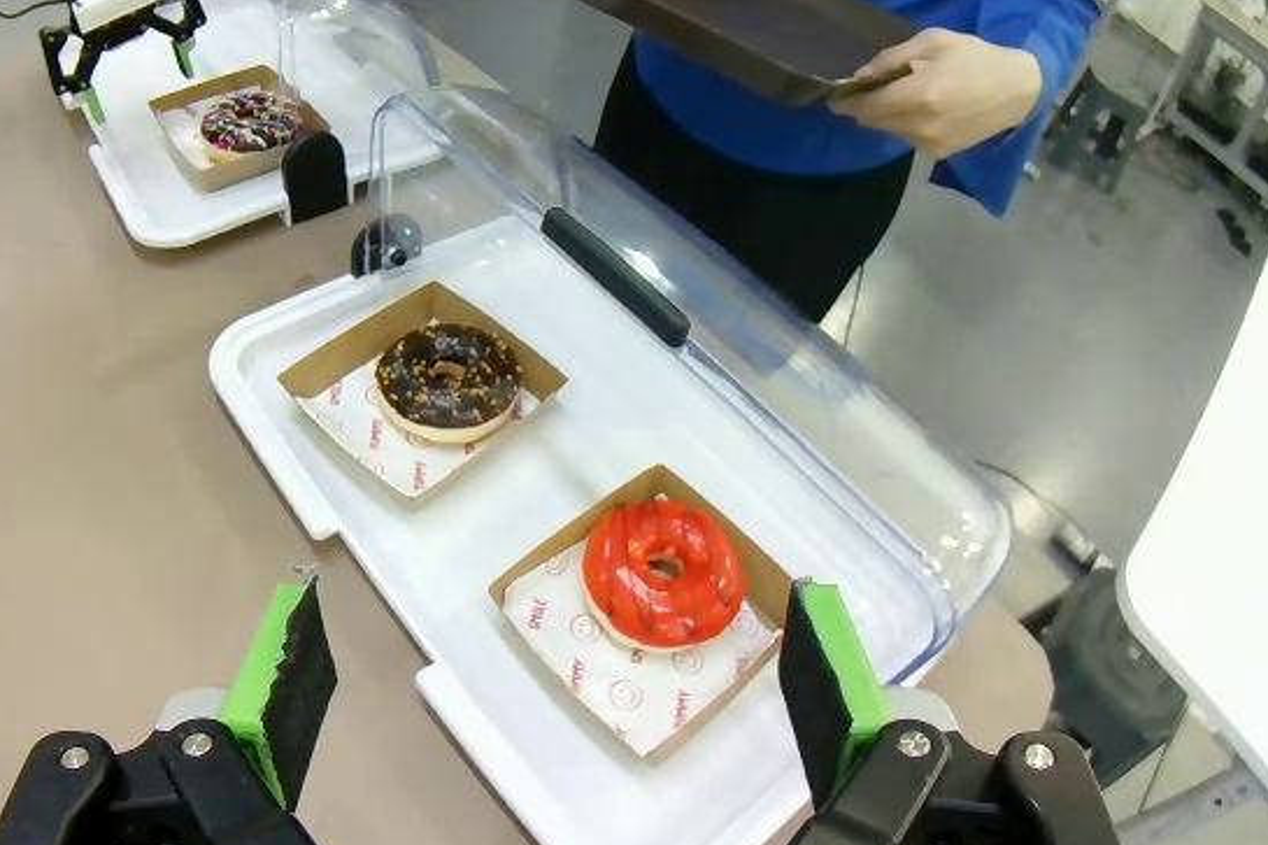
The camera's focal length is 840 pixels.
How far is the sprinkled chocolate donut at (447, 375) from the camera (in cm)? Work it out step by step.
Physical span ≈ 9.2 cm
Edge pixels: (378, 382), (519, 382)
Span in pixels = 519 - 378 = 141 px
Distance = focal length * physical span / span in pixels = 840 * 9.2 / 141 = 54.8 cm
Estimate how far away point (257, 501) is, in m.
0.496
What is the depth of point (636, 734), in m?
0.419
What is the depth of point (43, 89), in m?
0.785
